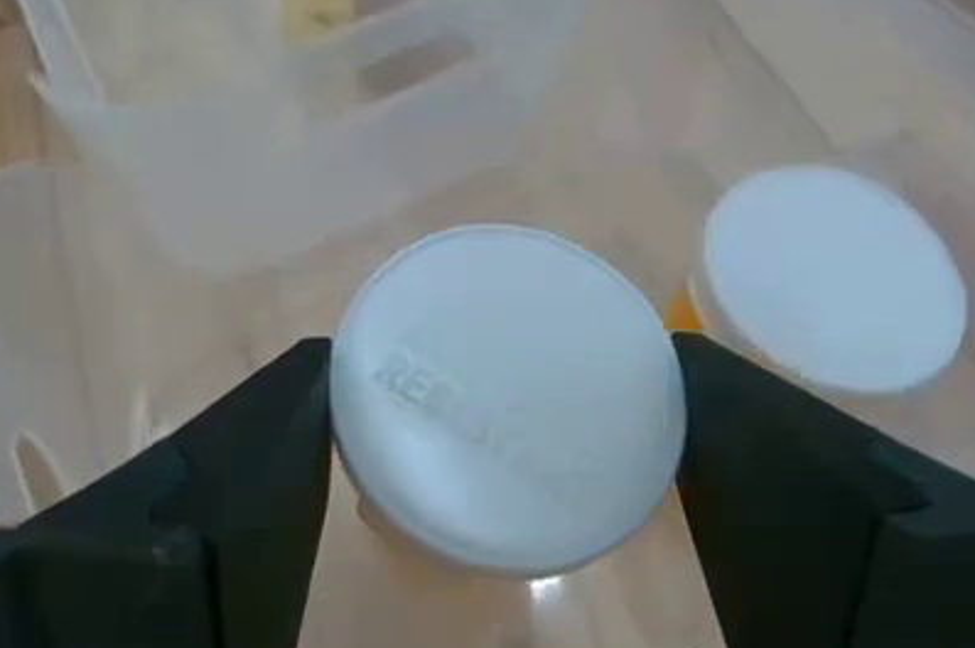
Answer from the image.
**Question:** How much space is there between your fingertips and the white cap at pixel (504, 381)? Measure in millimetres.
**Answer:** About 11 mm.

